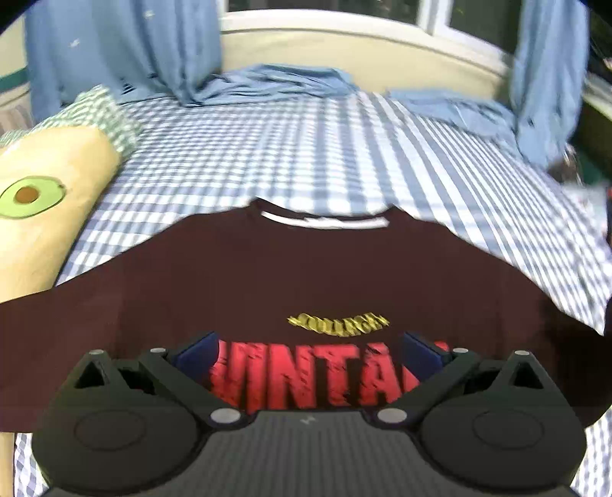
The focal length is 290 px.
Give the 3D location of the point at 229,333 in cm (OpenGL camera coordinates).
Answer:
(-9.1, -7.7, -30.9)

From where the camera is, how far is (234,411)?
6.1 cm

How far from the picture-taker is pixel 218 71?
31.49 inches

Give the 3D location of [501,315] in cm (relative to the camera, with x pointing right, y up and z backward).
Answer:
(26.8, -6.9, -32.9)

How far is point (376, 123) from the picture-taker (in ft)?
2.335

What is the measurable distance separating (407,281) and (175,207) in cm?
39.1

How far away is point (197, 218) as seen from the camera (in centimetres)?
41.3

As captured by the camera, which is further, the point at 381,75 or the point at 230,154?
the point at 381,75

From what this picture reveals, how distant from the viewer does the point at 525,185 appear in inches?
23.83

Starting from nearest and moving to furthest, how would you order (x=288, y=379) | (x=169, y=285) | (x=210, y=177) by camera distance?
(x=288, y=379) < (x=169, y=285) < (x=210, y=177)

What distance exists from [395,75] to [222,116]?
666 millimetres

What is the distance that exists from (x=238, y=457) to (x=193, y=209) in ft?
1.508

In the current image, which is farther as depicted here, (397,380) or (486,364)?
(397,380)

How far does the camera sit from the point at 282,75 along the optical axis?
80.8 centimetres

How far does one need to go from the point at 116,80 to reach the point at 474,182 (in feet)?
4.297

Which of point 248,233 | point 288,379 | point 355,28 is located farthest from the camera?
point 355,28

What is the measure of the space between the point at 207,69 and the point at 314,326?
35.15 inches

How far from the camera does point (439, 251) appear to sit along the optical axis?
1.314ft

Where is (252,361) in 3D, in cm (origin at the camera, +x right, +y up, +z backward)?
(-6.2, -10.3, -29.0)

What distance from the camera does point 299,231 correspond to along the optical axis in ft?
1.363

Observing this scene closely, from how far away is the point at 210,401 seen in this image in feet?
0.212

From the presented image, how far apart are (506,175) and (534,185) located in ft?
0.361

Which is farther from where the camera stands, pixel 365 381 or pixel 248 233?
pixel 248 233
